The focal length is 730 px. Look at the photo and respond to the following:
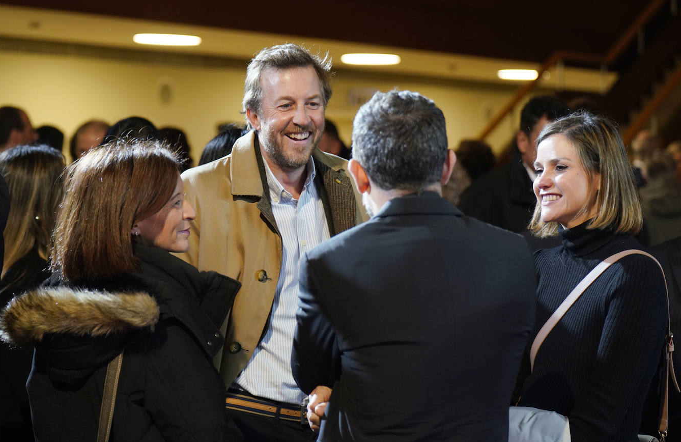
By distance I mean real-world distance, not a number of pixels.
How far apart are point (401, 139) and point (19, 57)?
26.4 ft

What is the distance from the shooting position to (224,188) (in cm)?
242

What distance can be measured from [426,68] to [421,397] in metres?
9.48

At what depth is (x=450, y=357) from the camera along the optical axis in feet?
5.12

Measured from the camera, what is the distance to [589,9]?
1020cm

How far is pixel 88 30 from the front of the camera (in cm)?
781

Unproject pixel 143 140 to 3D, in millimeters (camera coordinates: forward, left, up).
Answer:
(2041, 550, 224)

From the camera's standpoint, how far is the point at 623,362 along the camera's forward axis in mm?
2002

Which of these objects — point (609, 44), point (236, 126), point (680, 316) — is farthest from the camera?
point (609, 44)

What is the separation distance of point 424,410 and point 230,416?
3.01ft

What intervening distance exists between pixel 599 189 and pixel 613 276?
31 cm

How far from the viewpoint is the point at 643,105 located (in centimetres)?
1006

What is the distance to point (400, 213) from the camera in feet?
5.28

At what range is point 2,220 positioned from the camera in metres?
2.37

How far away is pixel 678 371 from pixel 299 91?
5.26ft

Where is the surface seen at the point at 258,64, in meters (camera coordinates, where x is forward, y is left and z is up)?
(2.56, 0.29, 0.54)

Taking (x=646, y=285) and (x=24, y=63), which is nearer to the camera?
(x=646, y=285)

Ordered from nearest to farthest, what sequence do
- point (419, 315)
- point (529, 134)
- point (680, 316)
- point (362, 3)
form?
point (419, 315)
point (680, 316)
point (529, 134)
point (362, 3)

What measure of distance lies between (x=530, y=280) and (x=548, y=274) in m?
0.67

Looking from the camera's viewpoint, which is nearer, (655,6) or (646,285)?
(646,285)

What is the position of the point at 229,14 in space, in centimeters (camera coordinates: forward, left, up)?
(763, 116, 216)

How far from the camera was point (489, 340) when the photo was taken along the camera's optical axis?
5.22ft
